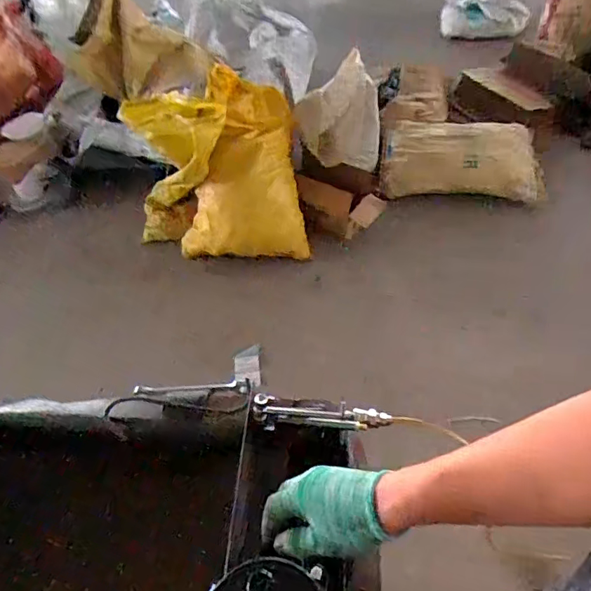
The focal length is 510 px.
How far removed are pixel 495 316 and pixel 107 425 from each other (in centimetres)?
133.1

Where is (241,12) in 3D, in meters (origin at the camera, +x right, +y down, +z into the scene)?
(-0.223, -1.174, 2.103)

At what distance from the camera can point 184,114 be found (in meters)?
1.485

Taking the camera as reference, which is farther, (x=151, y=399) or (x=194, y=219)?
(x=194, y=219)

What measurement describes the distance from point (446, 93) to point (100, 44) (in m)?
1.405

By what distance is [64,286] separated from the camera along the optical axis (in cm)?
185.0

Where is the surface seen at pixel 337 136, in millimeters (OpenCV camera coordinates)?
(158, -591, 1886)

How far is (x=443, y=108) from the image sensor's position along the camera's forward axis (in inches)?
87.19

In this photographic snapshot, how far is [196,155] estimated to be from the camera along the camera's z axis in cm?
153.7

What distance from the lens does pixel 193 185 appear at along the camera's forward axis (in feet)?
5.756

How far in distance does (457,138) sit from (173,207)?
1159 millimetres

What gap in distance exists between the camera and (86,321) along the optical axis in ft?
6.188

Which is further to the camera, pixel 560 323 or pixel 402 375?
pixel 402 375

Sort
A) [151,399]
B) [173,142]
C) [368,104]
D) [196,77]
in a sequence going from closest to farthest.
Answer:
[151,399] < [173,142] < [368,104] < [196,77]

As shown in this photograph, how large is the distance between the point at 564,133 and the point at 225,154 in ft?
4.621

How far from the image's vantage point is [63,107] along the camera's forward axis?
1.992 meters

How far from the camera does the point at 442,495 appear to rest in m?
0.425

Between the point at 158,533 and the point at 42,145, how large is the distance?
1.848 m

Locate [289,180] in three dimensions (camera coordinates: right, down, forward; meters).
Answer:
(-0.020, -0.393, 1.728)

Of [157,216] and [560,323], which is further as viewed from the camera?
[157,216]

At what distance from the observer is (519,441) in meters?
0.413

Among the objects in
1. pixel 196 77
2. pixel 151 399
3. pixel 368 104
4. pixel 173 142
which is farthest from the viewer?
pixel 196 77

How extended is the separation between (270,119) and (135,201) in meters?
0.777
